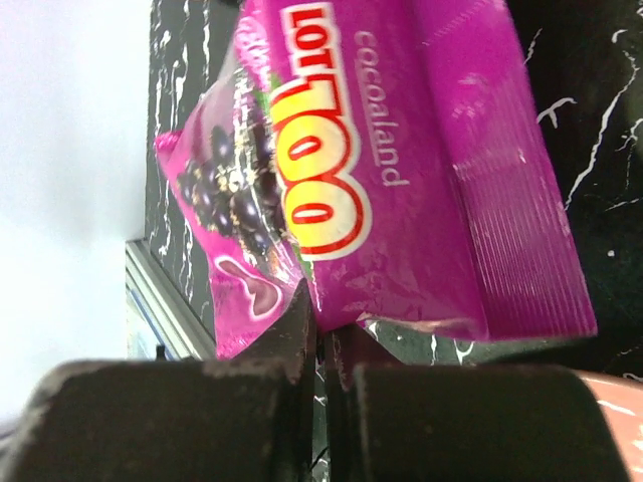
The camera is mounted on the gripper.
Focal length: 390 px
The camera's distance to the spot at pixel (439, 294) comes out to 10.6 centimeters.
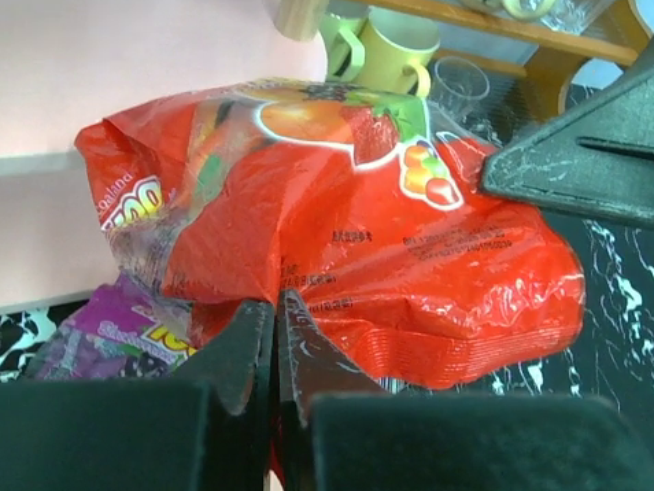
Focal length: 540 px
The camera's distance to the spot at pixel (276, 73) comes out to 33.0 centimeters.
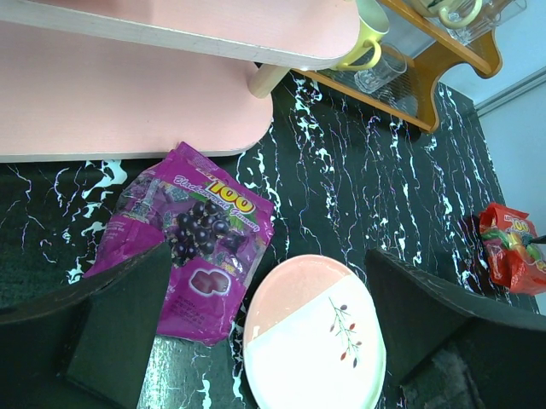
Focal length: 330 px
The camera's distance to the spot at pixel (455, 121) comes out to 81.2 centimeters.
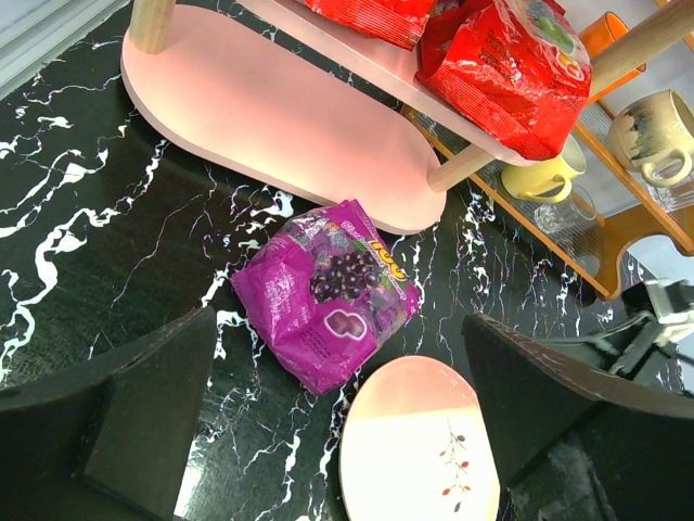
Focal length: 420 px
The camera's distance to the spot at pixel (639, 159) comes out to 56.5 centimeters.
